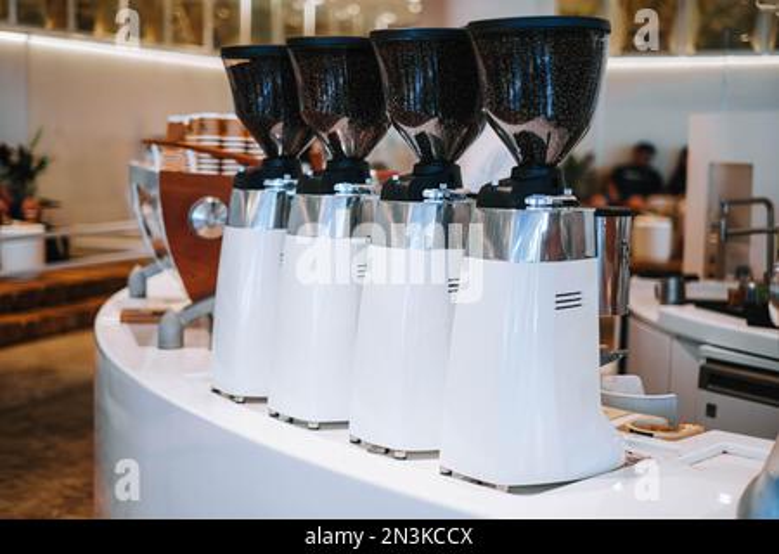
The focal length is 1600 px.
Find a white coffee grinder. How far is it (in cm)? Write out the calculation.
Location: (532, 270)
Edges: (521, 485), (542, 18)
Apparent size = √((542 − 521)² + (485 − 18)²) = 467 px
Actual size ≈ 66.8 cm
Depth = focal length × actual size / apparent size = 1600 × 66.8 / 467 = 228.9 cm
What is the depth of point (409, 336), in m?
2.381
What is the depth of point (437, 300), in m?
2.383
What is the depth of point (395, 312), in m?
2.385
